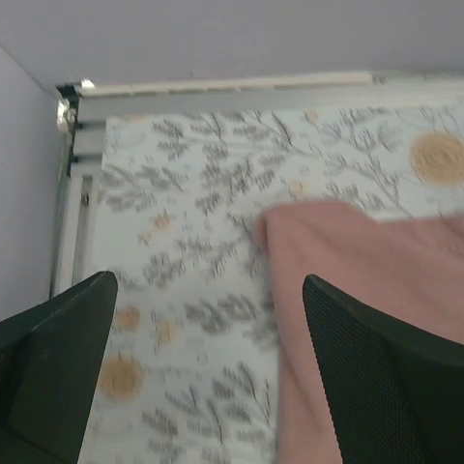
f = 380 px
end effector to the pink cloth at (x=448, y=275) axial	48 mm
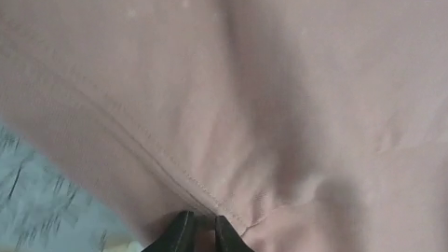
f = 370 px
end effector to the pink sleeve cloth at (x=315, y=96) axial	32 mm
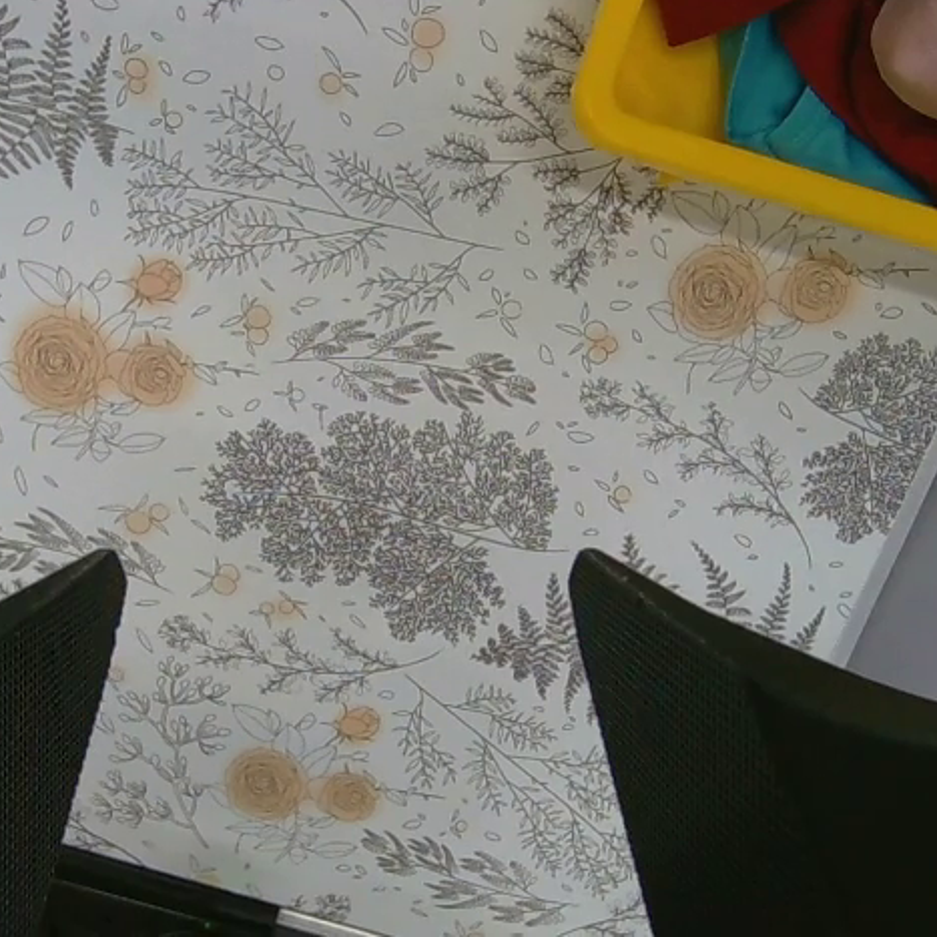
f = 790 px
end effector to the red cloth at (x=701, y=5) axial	234 mm
